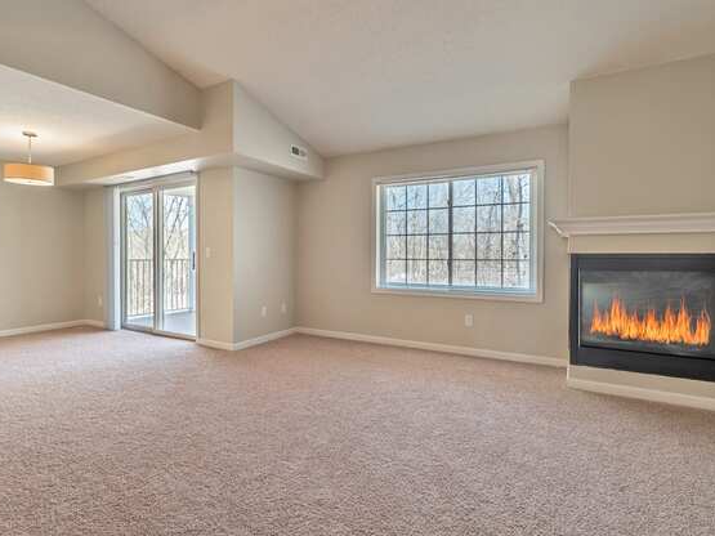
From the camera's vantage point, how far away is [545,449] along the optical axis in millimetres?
2427

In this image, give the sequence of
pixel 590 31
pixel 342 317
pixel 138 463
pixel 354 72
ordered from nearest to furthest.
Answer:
pixel 138 463
pixel 590 31
pixel 354 72
pixel 342 317

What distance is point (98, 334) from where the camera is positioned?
5509 millimetres

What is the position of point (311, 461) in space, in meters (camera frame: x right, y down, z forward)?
(-0.26, 1.08, 2.20)

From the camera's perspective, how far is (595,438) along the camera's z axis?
2586 mm

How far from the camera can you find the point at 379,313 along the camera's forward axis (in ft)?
17.1

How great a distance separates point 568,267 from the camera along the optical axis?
3903mm

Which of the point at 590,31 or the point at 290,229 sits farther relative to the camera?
the point at 290,229

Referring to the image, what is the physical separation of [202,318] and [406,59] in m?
3.70

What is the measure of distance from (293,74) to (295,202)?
216 cm

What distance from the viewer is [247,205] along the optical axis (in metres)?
4.87

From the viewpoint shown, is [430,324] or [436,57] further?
[430,324]

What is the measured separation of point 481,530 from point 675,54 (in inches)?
143

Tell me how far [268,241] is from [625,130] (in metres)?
3.95

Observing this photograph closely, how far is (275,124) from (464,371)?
3418 mm

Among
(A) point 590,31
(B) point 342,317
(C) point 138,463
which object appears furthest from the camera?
(B) point 342,317

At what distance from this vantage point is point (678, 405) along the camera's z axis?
322cm

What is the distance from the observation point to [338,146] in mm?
5134

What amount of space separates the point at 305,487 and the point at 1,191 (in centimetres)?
613

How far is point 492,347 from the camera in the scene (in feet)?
14.8

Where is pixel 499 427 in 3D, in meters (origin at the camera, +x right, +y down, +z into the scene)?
(0.94, 1.07, 2.72)

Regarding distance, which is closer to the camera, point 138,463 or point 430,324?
point 138,463

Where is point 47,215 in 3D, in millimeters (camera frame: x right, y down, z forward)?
(-4725, -794, 5800)
